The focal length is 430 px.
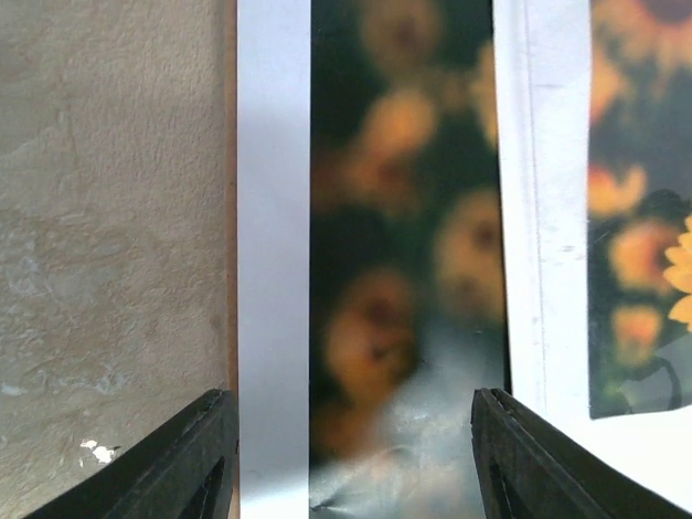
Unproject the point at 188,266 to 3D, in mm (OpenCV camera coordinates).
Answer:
(-38, 2, 104)

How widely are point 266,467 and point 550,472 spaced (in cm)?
6.9

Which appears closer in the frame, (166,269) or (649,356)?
(166,269)

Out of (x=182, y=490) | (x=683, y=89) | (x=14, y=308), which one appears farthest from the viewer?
(x=683, y=89)

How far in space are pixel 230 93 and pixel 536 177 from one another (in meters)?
0.081

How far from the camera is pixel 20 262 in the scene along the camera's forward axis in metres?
0.097

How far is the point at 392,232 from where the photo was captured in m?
0.108

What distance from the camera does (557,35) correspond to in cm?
11.3

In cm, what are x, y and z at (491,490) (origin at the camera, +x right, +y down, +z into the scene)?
(2.9, 4.6, 8.5)

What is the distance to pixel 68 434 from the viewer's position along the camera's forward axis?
4.00 inches

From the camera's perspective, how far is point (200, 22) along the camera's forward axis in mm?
101

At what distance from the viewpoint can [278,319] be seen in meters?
0.103

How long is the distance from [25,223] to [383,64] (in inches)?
3.57

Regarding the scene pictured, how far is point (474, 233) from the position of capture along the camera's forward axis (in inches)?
4.41

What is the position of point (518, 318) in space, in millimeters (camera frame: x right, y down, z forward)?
(47, 16, 116)

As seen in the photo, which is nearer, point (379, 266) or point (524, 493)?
point (524, 493)

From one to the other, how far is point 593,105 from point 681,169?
3.5 centimetres

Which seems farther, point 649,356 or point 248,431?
point 649,356

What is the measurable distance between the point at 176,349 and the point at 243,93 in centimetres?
6.3

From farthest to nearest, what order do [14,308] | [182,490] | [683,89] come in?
[683,89], [14,308], [182,490]

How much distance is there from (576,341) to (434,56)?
0.283 ft

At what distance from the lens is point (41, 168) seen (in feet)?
0.317

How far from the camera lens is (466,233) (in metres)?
0.112
